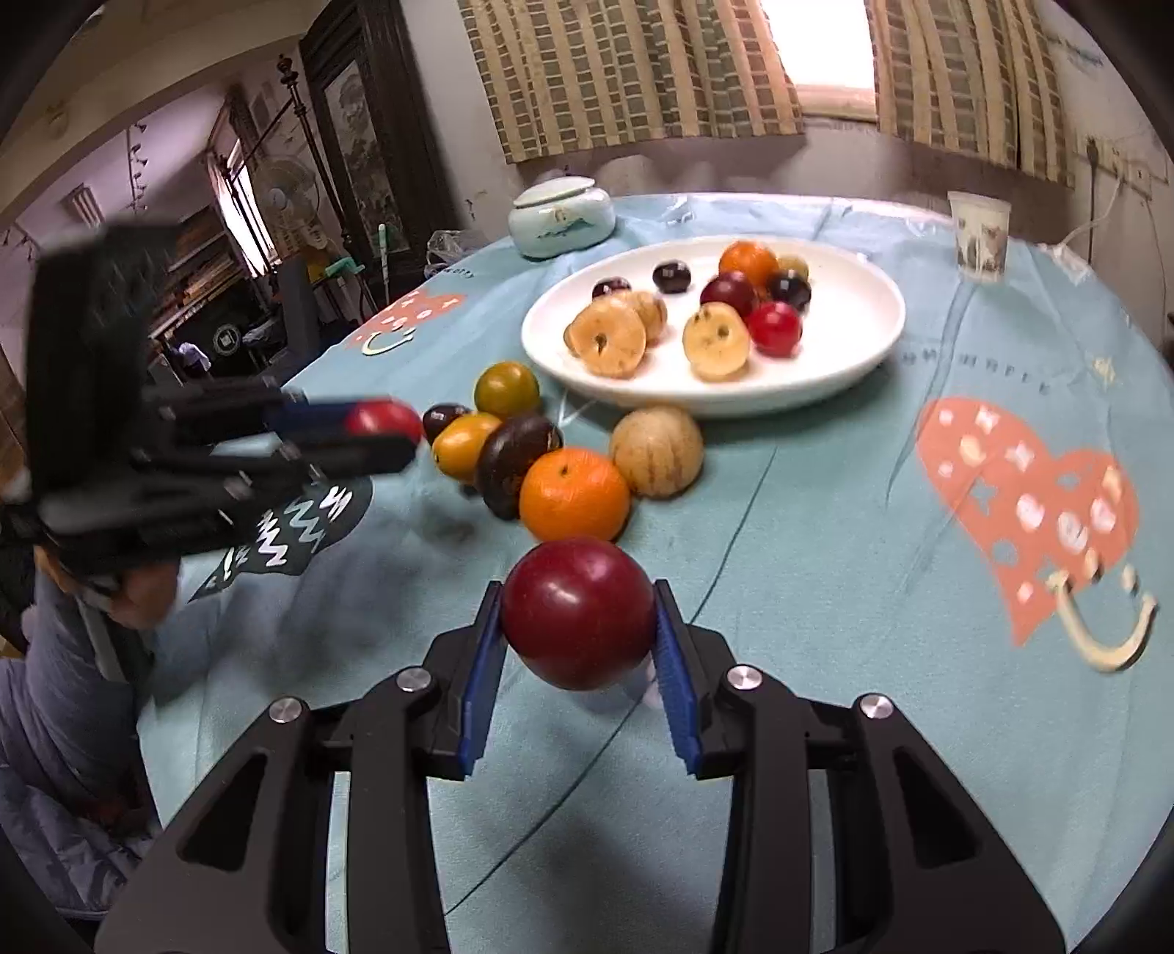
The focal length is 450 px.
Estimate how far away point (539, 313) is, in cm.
30.8
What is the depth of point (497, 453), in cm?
19.0
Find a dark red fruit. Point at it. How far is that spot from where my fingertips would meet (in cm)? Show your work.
Where the fingertips would meet: pixel (585, 603), depth ≈ 12.9 cm
Dark red fruit: pixel (578, 613), depth ≈ 9.4 cm
Forward = object depth - fingertip depth = 9.4 - 12.9 = -3.5 cm
Right of the fingertips ≈ -0.2 cm
Down from the fingertips ≈ -0.8 cm
Total distance = √(forward² + right² + down²) = √((-3.5)² + (-0.2)² + (-0.8)²) = 3.6 cm
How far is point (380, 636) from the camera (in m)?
0.176
